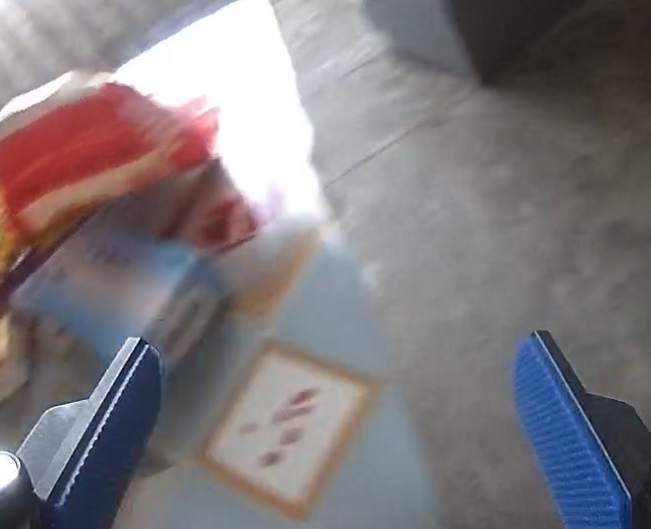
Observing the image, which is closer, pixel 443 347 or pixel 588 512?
pixel 588 512

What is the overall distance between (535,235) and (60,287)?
65.6 centimetres

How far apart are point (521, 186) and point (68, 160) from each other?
696 mm

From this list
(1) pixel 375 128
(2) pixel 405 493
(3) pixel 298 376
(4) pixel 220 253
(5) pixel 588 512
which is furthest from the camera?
(1) pixel 375 128

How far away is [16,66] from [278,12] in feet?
3.985

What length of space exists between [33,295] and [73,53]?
2254mm

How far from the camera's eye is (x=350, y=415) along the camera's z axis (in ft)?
0.774

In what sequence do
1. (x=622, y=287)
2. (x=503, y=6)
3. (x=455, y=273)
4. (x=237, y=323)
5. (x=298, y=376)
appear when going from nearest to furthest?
1. (x=298, y=376)
2. (x=237, y=323)
3. (x=622, y=287)
4. (x=455, y=273)
5. (x=503, y=6)

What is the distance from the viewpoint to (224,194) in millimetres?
375

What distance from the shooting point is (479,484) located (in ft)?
2.118

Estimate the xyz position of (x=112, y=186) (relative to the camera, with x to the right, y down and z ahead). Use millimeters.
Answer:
(-138, -49, 379)

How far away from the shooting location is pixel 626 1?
101.5 centimetres

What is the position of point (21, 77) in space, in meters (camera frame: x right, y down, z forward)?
(-1.280, -0.748, 2.249)

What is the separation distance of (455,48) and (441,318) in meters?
0.501

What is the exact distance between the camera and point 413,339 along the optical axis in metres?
0.818

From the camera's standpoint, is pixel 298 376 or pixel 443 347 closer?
pixel 298 376

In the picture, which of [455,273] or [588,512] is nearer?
[588,512]

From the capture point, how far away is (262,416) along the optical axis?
254 mm

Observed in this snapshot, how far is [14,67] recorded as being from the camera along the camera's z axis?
2.212m

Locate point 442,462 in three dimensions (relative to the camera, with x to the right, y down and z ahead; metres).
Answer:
(0.135, 0.235, 0.686)

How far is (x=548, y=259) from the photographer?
2.568 feet

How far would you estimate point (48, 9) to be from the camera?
2.099m

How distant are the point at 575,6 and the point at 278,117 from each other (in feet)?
3.106
